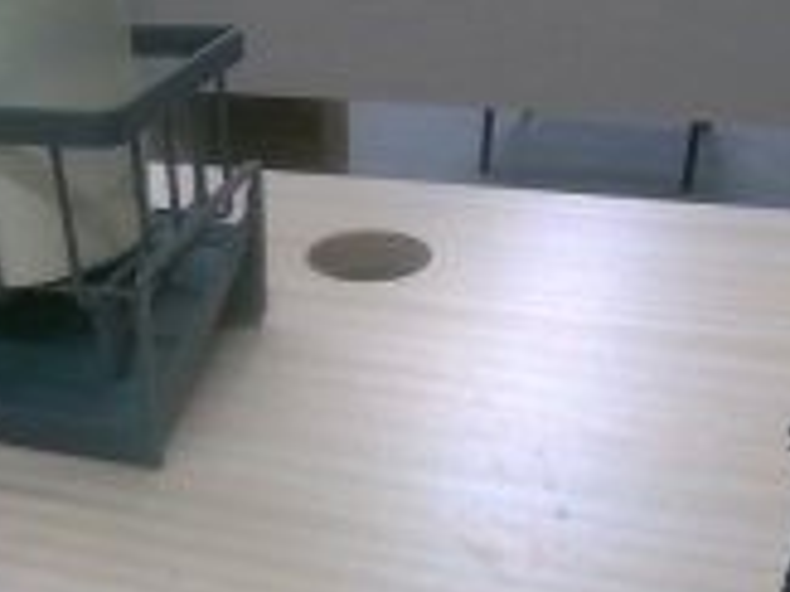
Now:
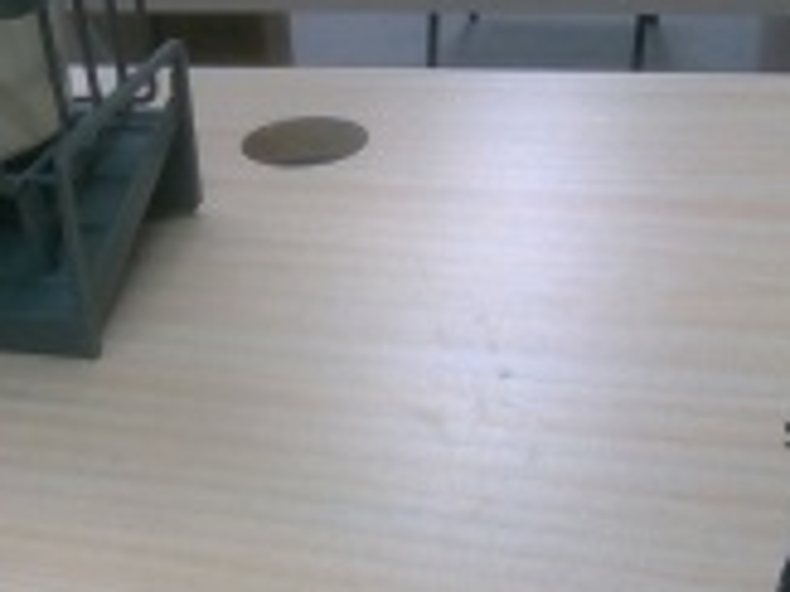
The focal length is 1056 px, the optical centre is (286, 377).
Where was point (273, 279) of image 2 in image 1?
[334, 397]
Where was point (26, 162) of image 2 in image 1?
[105, 274]
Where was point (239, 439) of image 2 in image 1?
[297, 563]
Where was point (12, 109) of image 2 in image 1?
[95, 222]
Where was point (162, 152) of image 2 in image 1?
[234, 266]
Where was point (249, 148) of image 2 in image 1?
[314, 258]
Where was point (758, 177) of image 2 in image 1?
out of view
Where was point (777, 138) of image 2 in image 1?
out of view
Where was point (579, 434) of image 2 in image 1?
[634, 583]
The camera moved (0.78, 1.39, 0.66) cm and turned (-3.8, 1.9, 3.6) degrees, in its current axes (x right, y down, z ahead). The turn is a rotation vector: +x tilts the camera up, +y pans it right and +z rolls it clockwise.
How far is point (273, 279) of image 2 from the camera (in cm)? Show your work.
In image 1: (334, 397)
Lens distortion: small
Without the rotation = (334, 397) rotated by (3.8, -1.9, -3.6) degrees = (298, 325)
Parallax in y = 325 − 279 = 46 px
Pixels from centre = 325 − 377 = -52 px
Depth = (focal length × move down − pixels from centre × move ahead) ÷ parallax = (1056 × 1.39 − (-52) × 0.66) ÷ 46 = (1467.84 − (-34.32)) ÷ 46 = 1502.16 ÷ 46 = 32.7 cm
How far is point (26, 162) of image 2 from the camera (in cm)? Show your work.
In image 1: (105, 274)
Lens distortion: small
Without the rotation = (105, 274) rotated by (3.8, -1.9, -3.6) degrees = (59, 215)
Parallax in y = 215 − 162 = 53 px
Pixels from centre = 215 − 377 = -162 px
Depth = (focal length × move down − pixels from centre × move ahead) ÷ parallax = (1056 × 1.39 − (-162) × 0.66) ÷ 53 = (1467.84 − (-106.92)) ÷ 53 = 1574.76 ÷ 53 = 29.7 cm
